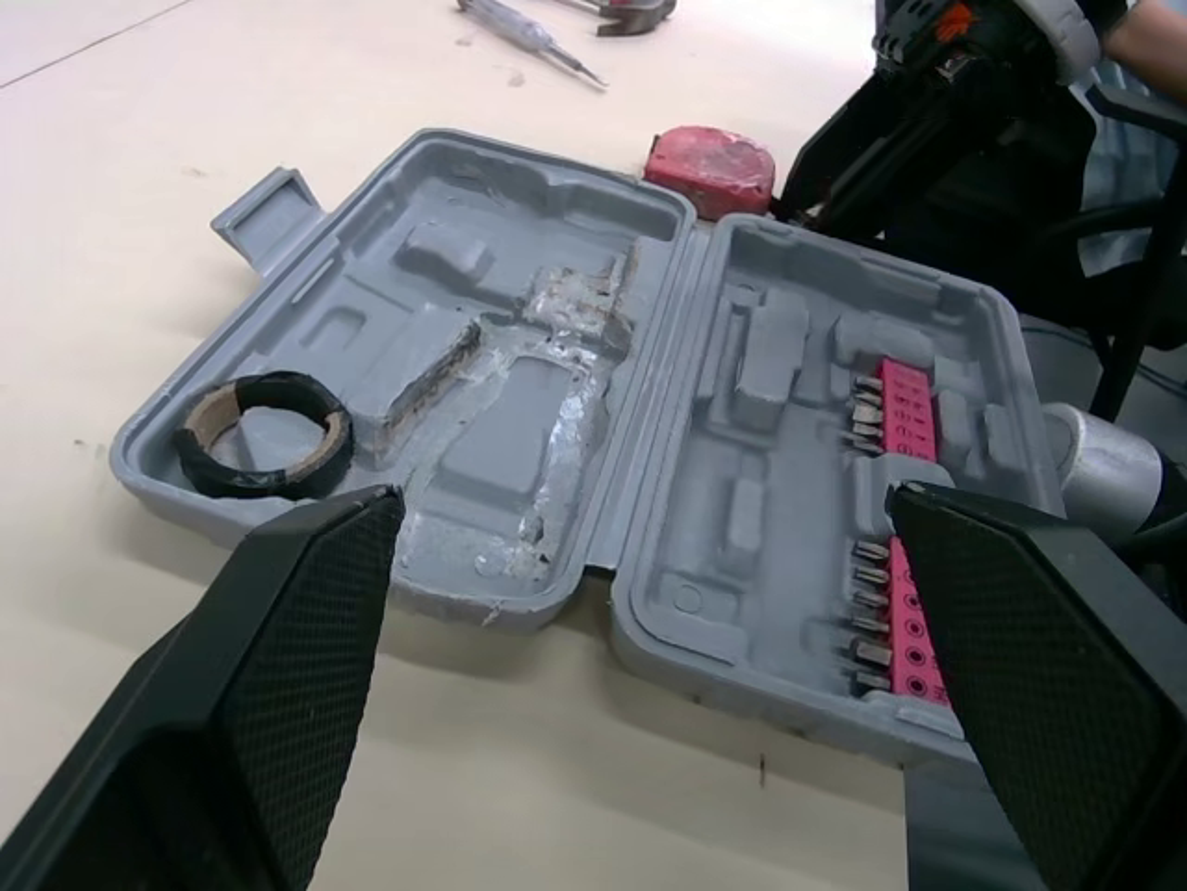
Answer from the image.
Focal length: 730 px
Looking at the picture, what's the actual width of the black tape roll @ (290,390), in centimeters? Around 4 cm
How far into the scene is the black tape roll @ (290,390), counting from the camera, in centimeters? Around 20 cm
